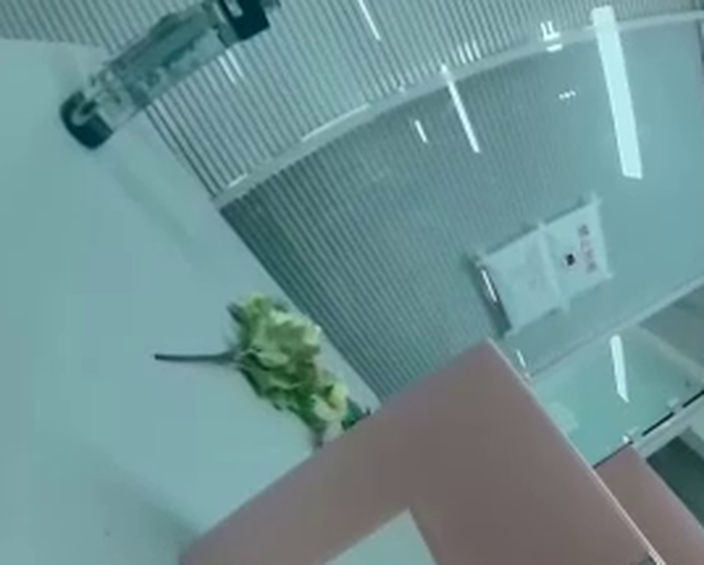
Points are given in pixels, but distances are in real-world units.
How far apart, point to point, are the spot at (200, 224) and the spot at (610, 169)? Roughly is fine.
The distance is about 1.3 m.
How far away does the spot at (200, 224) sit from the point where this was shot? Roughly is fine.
About 0.7 m.
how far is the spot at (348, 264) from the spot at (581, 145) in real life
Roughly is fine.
Roughly 0.8 m.
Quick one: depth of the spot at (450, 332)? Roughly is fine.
Around 1.4 m.
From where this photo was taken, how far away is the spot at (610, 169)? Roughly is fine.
Around 1.2 m.
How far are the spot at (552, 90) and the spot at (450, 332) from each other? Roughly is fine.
Just about 0.9 m.
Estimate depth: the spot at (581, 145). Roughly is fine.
The camera is 1.2 m from the spot at (581, 145).
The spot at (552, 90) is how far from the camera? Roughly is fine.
Looks like 1.2 m.
